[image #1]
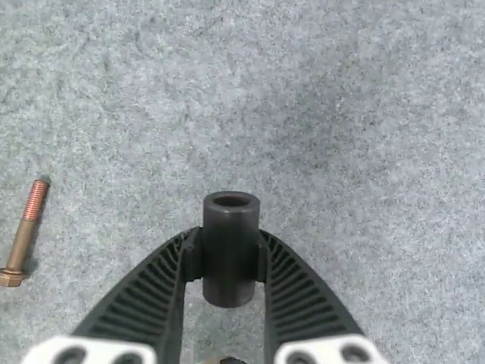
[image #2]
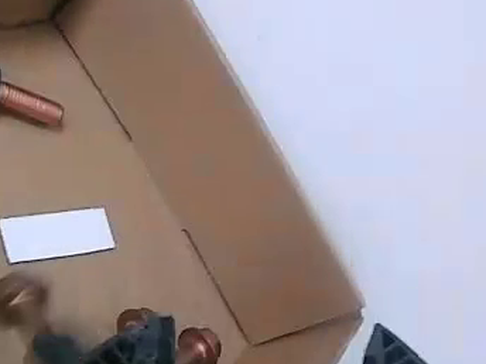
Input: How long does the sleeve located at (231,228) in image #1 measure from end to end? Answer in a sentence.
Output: That's around 44 mm.
